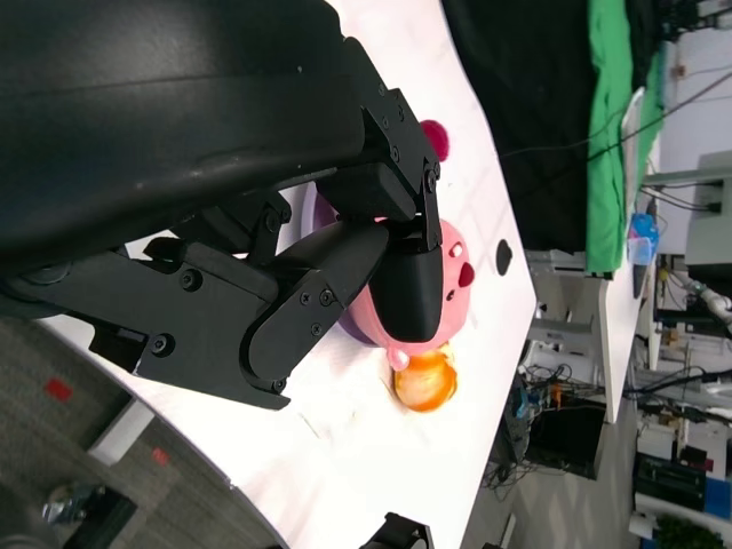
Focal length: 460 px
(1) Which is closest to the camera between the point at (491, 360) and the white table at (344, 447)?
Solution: The white table at (344, 447).
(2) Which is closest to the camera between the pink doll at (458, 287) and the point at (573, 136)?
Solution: The pink doll at (458, 287).
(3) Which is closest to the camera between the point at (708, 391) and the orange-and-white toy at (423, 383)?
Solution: The orange-and-white toy at (423, 383).
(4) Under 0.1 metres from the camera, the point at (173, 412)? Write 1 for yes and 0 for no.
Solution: 0
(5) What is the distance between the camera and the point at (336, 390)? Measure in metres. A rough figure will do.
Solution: 0.43 metres.
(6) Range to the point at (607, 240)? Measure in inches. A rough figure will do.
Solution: 41 inches.
